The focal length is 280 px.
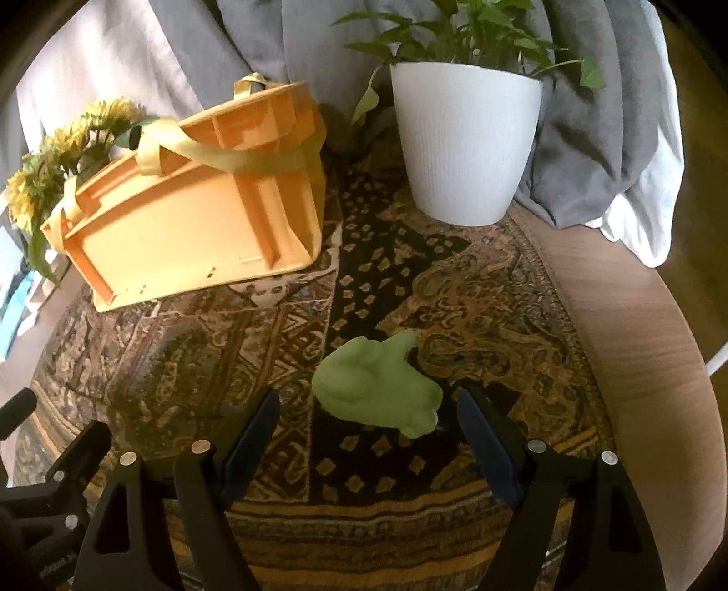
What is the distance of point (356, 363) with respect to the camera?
0.116 metres

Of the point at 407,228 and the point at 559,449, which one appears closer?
the point at 559,449

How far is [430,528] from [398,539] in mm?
16

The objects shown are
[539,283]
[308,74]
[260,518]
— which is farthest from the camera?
[308,74]

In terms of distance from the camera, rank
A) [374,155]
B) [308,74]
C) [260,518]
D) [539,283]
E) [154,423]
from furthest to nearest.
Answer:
1. [374,155]
2. [308,74]
3. [539,283]
4. [154,423]
5. [260,518]

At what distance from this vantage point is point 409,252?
0.760 ft

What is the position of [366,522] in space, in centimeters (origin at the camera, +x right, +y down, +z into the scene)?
(-0.1, 10.3, 11.0)

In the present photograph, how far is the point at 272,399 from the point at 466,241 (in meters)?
0.209

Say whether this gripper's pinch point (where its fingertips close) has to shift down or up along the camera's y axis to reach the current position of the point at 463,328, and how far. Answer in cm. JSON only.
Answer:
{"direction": "up", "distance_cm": 2.6}

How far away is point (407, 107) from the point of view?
7.26 inches

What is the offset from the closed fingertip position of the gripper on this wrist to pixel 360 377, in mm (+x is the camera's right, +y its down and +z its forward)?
(-5, -10, -14)

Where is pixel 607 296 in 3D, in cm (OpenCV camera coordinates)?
(21.7, -1.5, 18.6)

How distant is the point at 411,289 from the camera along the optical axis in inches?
8.06

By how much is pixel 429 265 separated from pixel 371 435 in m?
0.139

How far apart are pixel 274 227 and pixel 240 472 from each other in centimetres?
17.0

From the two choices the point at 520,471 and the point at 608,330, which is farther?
the point at 608,330

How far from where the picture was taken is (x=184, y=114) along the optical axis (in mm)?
309

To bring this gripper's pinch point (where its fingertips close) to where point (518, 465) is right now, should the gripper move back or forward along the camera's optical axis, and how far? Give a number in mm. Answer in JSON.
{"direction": "back", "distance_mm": 66}

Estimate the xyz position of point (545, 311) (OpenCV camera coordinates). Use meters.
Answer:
(0.133, -0.001, 0.181)

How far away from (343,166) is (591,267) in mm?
329

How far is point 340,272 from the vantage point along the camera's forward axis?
0.223 meters

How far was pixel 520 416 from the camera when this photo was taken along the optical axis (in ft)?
0.446

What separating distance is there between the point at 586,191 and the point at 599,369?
19.0 centimetres

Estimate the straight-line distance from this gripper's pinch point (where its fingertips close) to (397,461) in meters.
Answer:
0.042

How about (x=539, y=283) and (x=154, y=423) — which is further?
(x=539, y=283)

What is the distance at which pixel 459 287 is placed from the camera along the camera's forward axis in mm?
203

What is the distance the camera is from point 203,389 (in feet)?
0.537
